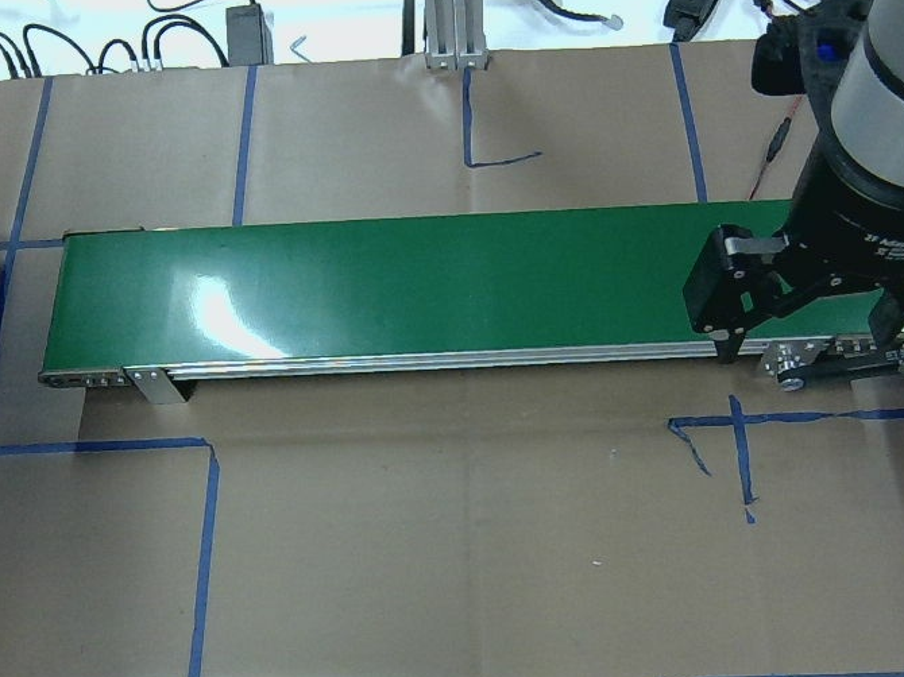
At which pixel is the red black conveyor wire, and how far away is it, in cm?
(772, 150), 99.6 cm
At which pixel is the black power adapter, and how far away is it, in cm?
(250, 38), 120.8 cm
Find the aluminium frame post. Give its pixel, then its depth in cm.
(454, 10), 99.5 cm
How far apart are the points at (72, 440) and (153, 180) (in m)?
0.317
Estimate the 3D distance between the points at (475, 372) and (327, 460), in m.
0.165
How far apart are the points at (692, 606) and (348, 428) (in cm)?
35.1
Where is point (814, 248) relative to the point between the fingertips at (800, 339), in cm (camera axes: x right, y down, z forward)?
-3.6, -2.9, -11.4
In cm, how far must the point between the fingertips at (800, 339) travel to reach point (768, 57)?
17.0
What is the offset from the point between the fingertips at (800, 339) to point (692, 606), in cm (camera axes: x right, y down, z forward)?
0.1, 20.0, 25.4
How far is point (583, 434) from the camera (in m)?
0.877
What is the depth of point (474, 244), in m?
0.889
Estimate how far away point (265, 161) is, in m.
1.032
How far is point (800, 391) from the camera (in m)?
0.875
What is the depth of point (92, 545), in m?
0.859
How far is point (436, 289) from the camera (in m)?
0.872
